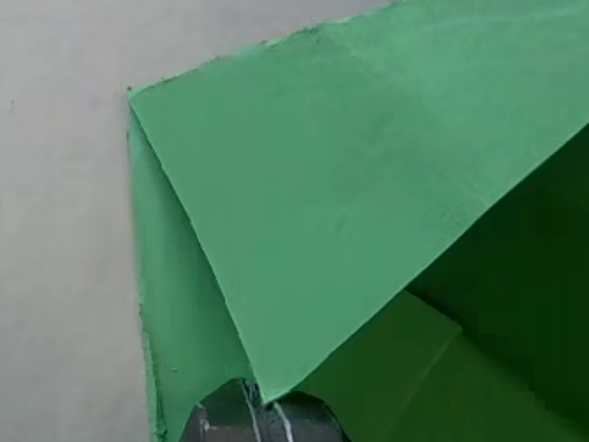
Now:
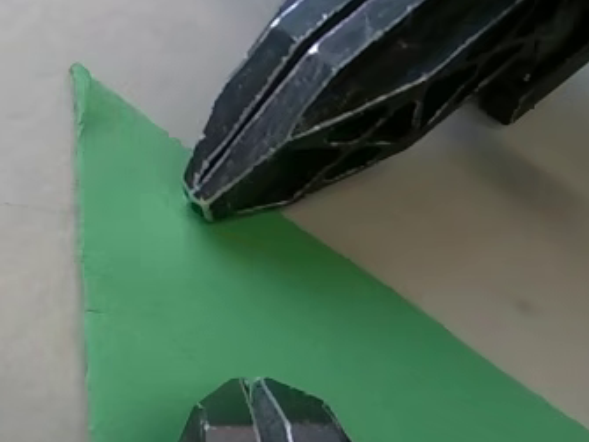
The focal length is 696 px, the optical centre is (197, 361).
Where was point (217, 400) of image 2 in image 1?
on the gripper
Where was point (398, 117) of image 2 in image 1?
moved
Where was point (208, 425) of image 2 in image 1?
on the gripper
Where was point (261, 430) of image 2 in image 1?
on the gripper
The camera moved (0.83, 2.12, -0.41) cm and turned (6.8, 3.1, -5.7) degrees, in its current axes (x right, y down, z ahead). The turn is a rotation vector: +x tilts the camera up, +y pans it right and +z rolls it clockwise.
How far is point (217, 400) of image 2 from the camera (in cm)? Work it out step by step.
In image 1: it moves with the camera, so can't triangulate
Estimated depth ≈ 8.6 cm
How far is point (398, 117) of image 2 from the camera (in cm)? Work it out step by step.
In image 1: it moved, so can't triangulate
Estimated depth ≈ 11.6 cm
